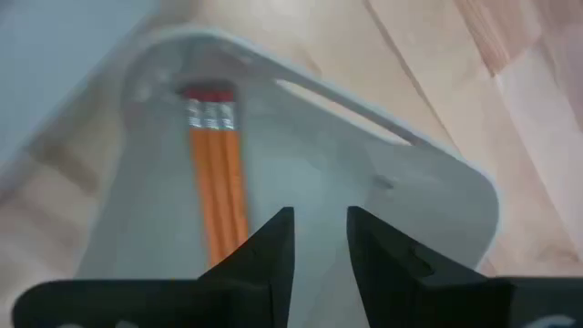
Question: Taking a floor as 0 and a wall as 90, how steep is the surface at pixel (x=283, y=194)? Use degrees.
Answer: 0°

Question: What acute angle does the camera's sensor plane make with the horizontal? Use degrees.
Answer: 20°

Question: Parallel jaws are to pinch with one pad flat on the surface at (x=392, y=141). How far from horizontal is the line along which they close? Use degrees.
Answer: 88°

